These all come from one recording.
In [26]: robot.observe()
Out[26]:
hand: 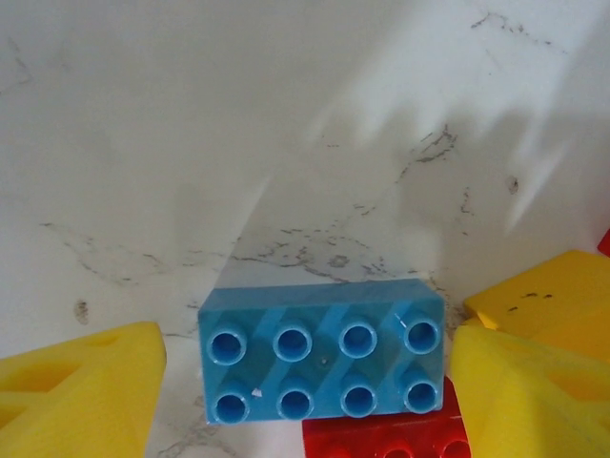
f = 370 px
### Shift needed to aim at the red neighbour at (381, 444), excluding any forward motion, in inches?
0.8 in to the right, 1.0 in down

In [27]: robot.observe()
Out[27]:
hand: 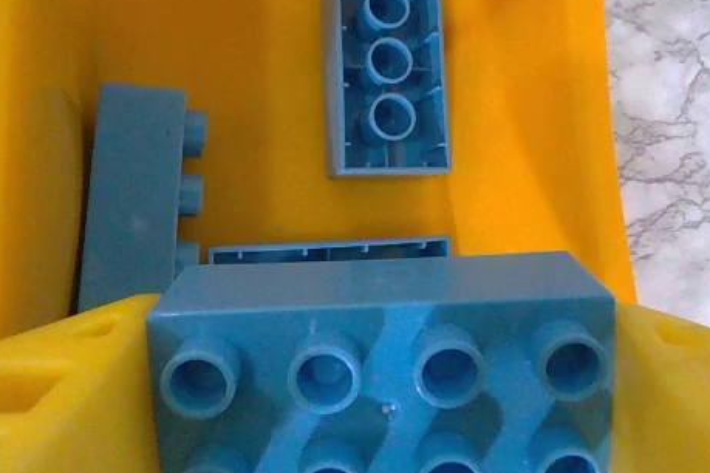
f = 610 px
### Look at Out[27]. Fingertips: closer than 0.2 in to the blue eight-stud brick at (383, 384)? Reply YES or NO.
NO

